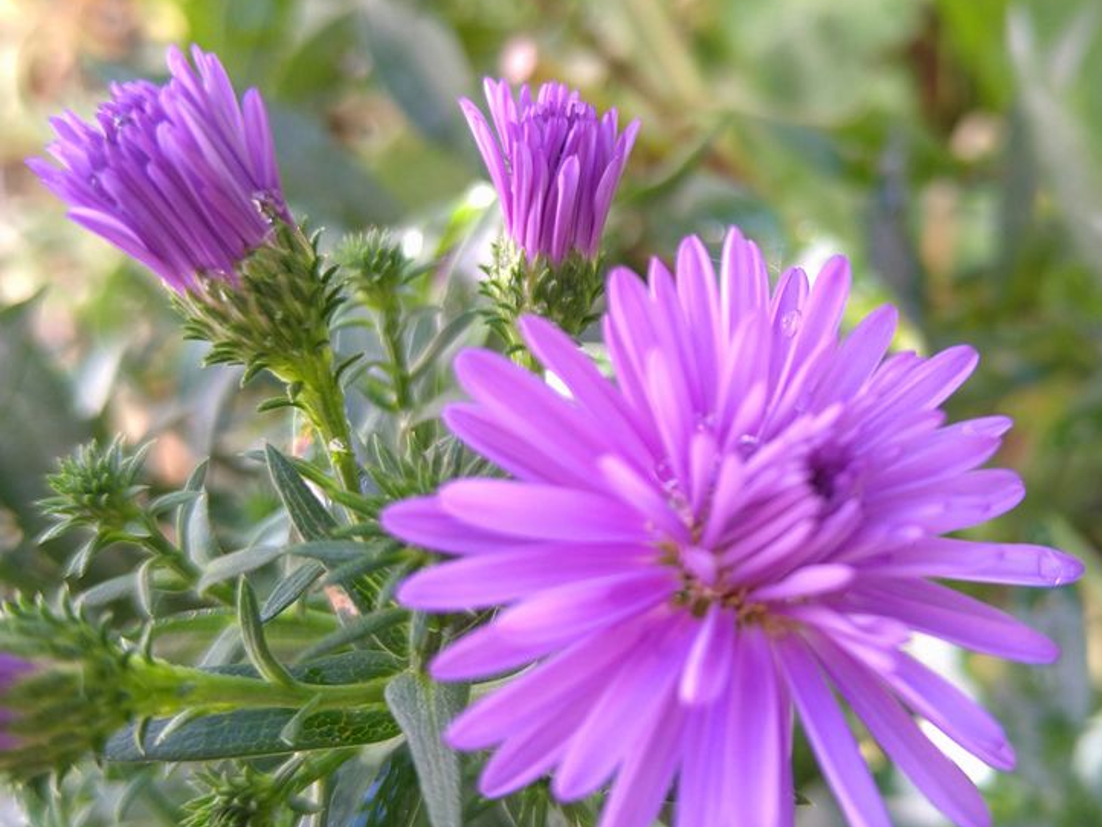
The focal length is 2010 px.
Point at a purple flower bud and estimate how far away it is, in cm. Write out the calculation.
Pixel: (173, 171)
Edges: (52, 142), (284, 202)
Span in pixels = √((284 - 52)² + (202 - 142)²) = 240 px
True span ≈ 1.4 cm
Depth = focal length · true span / span in pixels = 2010 · 1.4 / 240 = 11.7 cm
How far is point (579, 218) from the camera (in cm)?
12.1
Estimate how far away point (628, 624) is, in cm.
10.5
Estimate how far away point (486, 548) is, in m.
0.102
